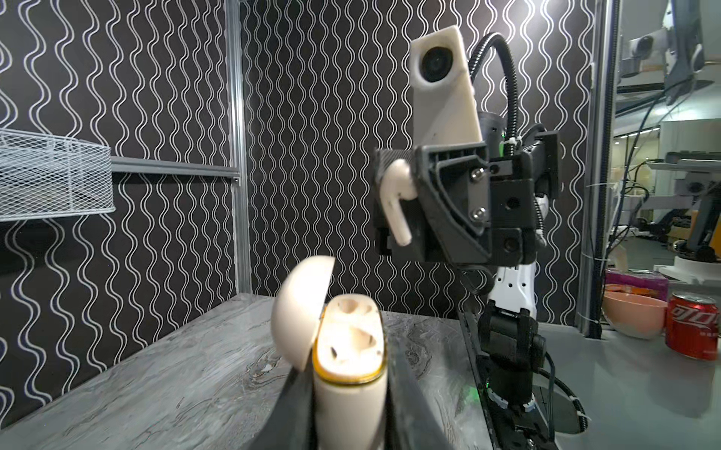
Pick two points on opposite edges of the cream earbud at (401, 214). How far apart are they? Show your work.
Actual span ≈ 3.2 cm
Endpoints: (391, 163), (408, 244)
Span in the image = √((408 - 391)² + (244 - 163)²) = 83 px
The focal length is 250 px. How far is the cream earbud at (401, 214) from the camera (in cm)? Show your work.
Distance = focal length · actual span / span in the image = 250 · 3.2 / 83 = 9.6 cm
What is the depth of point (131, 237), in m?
0.589
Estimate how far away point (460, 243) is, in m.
0.126
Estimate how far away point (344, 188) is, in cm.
78.7
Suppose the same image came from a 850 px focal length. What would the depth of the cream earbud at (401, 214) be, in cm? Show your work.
Distance = focal length · actual span / span in the image = 850 · 3.2 / 83 = 32.8 cm
